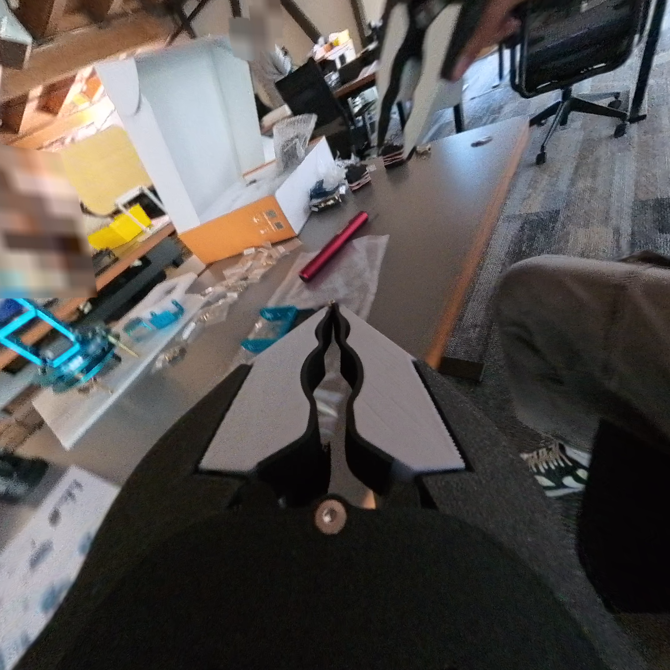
### Is it the point at (567,172) or the point at (666,657) that's closer to the camera?
point at (666,657)

### Camera-wise, the point at (91,170) or the point at (490,400), which is closer?
point at (490,400)

### whats closer to the camera the point at (221,280) or the point at (454,270)
point at (454,270)

### Find the distance between the point at (656,598) and the camera. Answer in centimetres.
27.2

### What's the spatial distance between the point at (567,172) and the point at (454,270)? Answer in centimetres.
193.2

